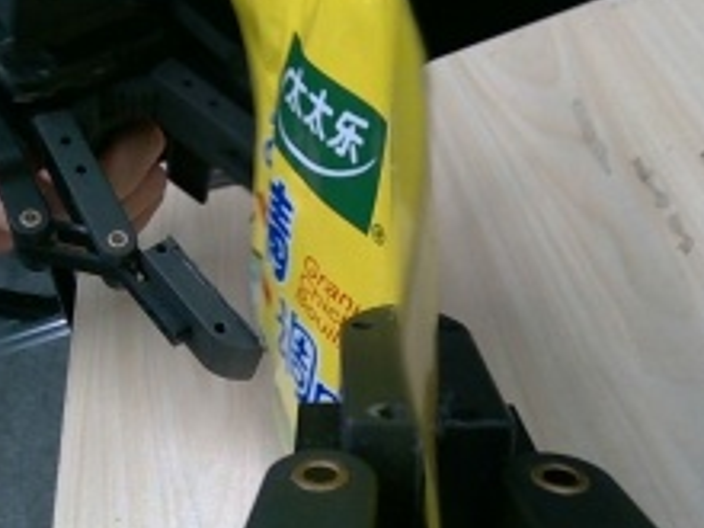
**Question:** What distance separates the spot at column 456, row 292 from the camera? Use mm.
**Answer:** ~278 millimetres.

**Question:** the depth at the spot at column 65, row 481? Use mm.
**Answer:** ~279 millimetres.

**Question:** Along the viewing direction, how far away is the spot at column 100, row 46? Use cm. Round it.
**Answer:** ~21 centimetres.

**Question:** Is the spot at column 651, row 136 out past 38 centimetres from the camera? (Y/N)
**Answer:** N.

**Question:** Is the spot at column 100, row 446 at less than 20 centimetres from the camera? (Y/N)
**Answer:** N.

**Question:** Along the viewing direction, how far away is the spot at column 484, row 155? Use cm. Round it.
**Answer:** ~32 centimetres.

